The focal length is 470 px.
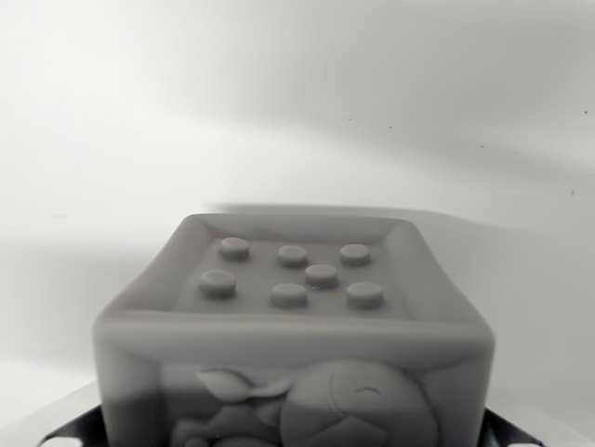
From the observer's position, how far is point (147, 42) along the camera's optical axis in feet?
0.365

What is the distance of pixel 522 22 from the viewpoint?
0.359 feet

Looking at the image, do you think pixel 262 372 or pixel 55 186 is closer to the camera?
pixel 262 372

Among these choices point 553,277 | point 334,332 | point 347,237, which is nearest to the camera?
point 334,332

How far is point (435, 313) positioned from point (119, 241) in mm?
87

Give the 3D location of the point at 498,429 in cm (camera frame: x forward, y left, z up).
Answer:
(8.3, -3.4, -3.6)

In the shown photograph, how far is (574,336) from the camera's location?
132mm

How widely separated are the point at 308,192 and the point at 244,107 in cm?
2.6

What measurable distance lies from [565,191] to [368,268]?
0.063 metres

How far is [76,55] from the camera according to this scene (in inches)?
4.42

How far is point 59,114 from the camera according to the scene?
0.381ft

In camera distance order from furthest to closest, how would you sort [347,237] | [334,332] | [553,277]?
1. [553,277]
2. [347,237]
3. [334,332]

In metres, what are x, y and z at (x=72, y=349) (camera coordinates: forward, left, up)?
(0.134, 0.066, -0.035)

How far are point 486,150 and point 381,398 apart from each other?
2.90 inches

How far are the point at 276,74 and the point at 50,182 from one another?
0.064 metres

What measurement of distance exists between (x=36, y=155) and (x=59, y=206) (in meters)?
0.014

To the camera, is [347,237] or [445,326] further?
[347,237]

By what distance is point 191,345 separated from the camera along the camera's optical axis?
0.224ft

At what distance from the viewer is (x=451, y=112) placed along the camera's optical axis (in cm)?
11.5

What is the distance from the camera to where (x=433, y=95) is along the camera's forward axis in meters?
0.114

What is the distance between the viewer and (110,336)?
6.8cm

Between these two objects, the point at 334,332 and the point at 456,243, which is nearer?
the point at 334,332

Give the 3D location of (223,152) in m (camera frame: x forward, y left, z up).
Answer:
(0.118, 0.020, 0.018)
